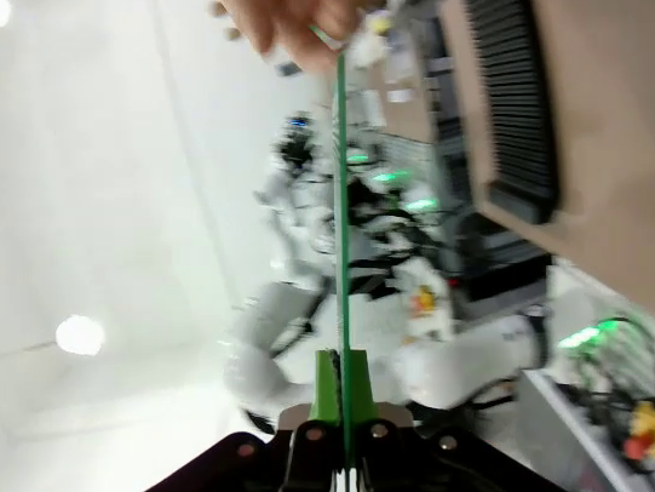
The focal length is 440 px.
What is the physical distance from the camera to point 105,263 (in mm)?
4972

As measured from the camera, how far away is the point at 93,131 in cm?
453.2

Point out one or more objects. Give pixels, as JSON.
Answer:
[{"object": "PCB", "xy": [342, 198]}]

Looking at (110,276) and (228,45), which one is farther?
(110,276)

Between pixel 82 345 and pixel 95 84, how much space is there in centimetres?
305.7

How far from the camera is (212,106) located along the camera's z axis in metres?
4.755

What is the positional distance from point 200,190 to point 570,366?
15.685ft

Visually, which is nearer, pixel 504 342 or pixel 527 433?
pixel 504 342

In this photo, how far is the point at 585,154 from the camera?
1.520ft

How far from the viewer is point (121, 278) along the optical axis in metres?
5.064

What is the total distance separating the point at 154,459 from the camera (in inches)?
142.87

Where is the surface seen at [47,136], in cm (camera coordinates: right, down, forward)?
(-338.6, -134.6, 440.4)

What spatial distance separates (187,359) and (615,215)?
5320 mm

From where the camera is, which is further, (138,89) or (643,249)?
(138,89)

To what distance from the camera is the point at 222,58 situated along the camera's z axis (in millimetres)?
4626

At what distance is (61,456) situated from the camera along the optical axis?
3.709 metres

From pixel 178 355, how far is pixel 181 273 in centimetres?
105.9

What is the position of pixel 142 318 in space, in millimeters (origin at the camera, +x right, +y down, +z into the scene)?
(-2412, 928, 5263)
